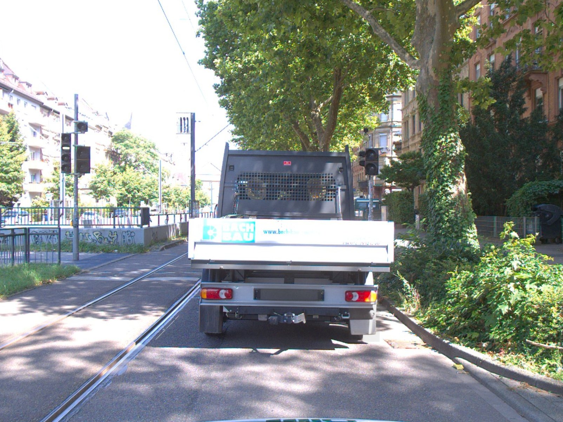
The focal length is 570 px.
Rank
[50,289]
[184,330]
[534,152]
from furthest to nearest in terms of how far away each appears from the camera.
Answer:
1. [534,152]
2. [50,289]
3. [184,330]

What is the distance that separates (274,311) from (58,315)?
380 cm

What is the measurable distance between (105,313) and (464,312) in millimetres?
4972

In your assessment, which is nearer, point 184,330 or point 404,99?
point 184,330

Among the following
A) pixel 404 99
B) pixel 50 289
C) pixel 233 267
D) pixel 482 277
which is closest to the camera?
pixel 233 267

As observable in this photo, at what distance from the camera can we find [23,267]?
41.1 ft

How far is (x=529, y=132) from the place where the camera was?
25357mm

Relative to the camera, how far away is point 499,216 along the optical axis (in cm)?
2657

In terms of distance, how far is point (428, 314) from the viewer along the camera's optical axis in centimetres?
727

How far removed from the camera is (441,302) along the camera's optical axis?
8.11m

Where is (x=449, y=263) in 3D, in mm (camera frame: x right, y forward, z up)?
(2516, 8522, -745)

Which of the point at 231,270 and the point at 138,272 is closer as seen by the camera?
the point at 231,270

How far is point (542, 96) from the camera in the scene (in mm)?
31975

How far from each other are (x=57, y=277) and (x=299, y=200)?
6416 millimetres

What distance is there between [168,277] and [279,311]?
6877 millimetres

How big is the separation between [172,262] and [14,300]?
23.4ft

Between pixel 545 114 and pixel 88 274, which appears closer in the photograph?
pixel 88 274

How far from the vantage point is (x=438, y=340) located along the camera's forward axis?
6.50m

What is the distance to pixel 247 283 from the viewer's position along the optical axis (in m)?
6.64

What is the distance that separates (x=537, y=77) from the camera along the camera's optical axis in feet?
103

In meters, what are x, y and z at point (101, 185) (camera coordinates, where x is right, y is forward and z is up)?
(-23.77, 74.82, 3.27)

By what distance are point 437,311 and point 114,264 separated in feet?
33.6

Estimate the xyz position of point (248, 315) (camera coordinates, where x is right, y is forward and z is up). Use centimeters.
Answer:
(-39, 685, -120)
